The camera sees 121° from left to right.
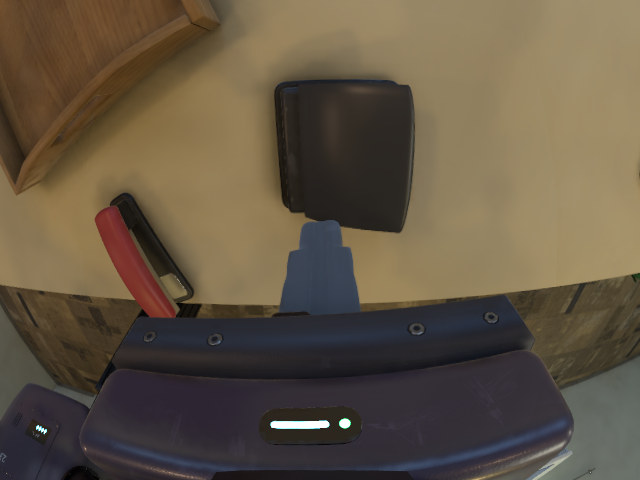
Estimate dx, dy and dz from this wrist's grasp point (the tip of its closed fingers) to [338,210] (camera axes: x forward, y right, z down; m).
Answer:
(0.062, 0.013, -0.021)

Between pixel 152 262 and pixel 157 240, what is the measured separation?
3.2cm

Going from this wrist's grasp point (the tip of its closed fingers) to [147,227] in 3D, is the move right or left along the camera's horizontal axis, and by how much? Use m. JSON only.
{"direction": "left", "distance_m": 0.189}

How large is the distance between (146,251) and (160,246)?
0.022 meters

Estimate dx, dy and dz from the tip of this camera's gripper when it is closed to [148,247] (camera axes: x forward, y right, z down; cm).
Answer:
(13.9, -19.4, 1.0)

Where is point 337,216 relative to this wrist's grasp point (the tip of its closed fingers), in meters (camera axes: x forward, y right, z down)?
(0.065, 0.012, -0.016)

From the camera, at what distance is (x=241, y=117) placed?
0.809ft

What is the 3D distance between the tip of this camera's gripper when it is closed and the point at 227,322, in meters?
0.094

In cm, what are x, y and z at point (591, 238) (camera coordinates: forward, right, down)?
(30.2, 37.9, -0.2)

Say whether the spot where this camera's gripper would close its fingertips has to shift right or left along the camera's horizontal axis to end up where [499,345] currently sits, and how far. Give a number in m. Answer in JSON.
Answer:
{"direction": "right", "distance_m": 0.041}

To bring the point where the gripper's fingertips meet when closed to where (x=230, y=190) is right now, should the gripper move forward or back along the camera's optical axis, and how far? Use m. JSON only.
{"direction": "forward", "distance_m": 0.117}

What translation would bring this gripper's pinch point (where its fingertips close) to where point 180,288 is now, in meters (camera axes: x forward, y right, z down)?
(0.165, -0.166, 0.059)

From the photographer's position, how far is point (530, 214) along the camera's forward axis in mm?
288

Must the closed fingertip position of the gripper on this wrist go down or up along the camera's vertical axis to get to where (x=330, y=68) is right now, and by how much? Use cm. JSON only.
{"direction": "up", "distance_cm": 14.3}

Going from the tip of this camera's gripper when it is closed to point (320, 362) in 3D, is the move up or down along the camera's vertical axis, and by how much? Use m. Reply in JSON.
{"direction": "down", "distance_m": 0.029}

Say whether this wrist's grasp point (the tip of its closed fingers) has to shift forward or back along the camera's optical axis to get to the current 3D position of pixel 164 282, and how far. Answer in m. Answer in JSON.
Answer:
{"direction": "forward", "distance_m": 0.161}

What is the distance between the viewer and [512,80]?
220 millimetres

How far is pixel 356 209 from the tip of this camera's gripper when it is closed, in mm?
65

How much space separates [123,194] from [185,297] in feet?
0.467

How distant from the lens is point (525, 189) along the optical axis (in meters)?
0.274
